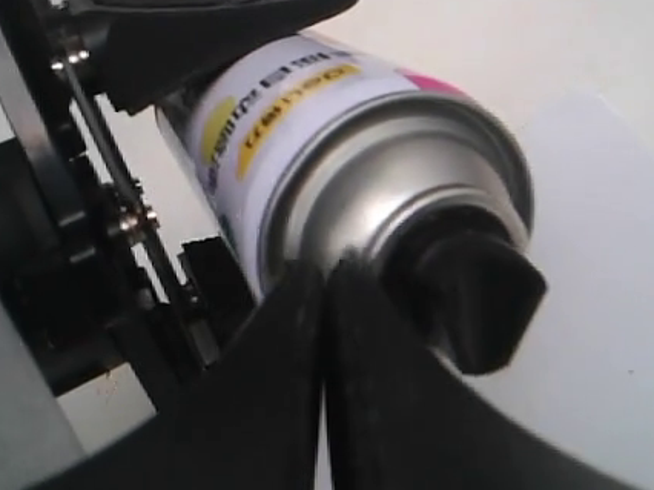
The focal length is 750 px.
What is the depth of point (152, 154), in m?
0.502
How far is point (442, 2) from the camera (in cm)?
42.1
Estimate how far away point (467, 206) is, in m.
0.132
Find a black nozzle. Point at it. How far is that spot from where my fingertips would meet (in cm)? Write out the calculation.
Where the fingertips would meet: at (323, 354), depth ~ 12.0 cm
Black nozzle: at (476, 286), depth ~ 12.0 cm
Forward = object depth - fingertip depth = 12.0 - 12.0 = 0.0 cm
Right of the fingertips ~ 2.4 cm
Down from the fingertips ~ -1.1 cm
Distance = sqrt(forward**2 + right**2 + down**2) = sqrt(0.0**2 + 2.4**2 + (-1.1)**2) = 2.6 cm
